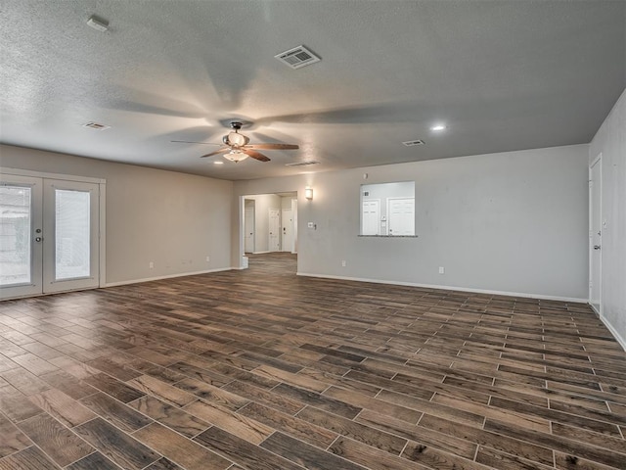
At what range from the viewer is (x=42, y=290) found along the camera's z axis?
5844 millimetres

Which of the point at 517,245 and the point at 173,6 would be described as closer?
the point at 173,6

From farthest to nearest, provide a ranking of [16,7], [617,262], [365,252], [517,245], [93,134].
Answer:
1. [365,252]
2. [517,245]
3. [93,134]
4. [617,262]
5. [16,7]

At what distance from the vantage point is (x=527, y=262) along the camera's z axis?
5734 millimetres

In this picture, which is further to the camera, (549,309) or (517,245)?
(517,245)

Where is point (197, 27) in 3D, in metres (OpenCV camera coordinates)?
(-0.78, -1.40, 2.26)

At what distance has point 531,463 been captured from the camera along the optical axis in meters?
1.66

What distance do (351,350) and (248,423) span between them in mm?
1450

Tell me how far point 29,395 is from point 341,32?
3.34 metres

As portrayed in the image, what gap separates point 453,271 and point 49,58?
6.44 meters

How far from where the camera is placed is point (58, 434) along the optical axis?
6.28 ft

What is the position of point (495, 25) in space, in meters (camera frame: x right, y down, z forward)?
(1.21, -1.39, 2.23)

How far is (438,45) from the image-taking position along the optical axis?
2479 mm

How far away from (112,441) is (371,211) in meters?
10.1

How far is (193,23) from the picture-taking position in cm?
221

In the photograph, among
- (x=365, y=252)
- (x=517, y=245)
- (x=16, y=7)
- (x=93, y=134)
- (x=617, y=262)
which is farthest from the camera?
(x=365, y=252)

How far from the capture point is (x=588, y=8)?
2061 mm

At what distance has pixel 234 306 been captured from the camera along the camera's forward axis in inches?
197

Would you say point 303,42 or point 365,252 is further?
point 365,252

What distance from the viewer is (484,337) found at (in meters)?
3.63

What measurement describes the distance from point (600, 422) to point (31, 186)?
304 inches

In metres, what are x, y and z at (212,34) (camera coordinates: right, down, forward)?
(-0.70, -1.40, 2.34)

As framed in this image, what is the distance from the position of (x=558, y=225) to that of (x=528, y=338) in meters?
2.85
